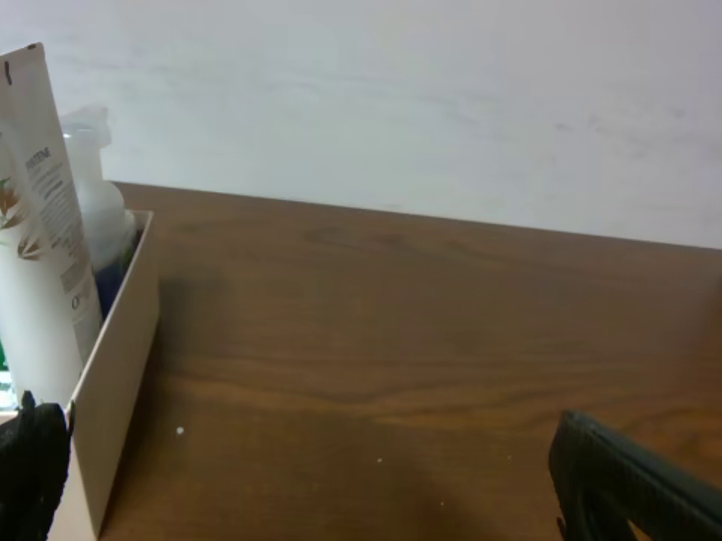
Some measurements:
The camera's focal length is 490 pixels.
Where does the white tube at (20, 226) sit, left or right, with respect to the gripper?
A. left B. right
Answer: A
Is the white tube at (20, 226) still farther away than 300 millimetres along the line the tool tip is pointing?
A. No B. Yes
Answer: A
